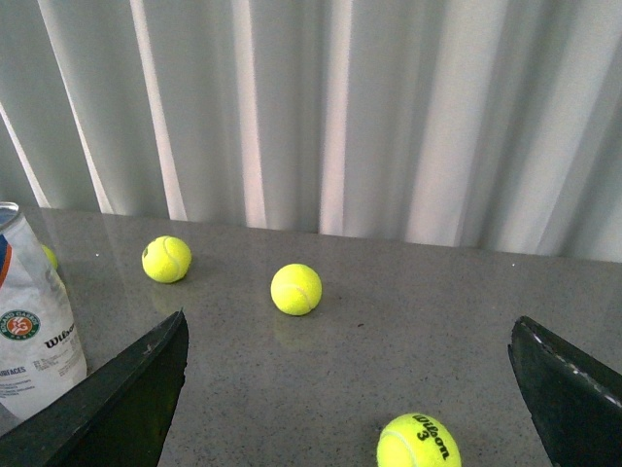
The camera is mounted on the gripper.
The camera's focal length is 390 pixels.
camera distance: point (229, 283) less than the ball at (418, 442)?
no
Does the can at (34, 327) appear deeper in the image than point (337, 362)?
no
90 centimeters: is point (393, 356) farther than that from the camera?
no
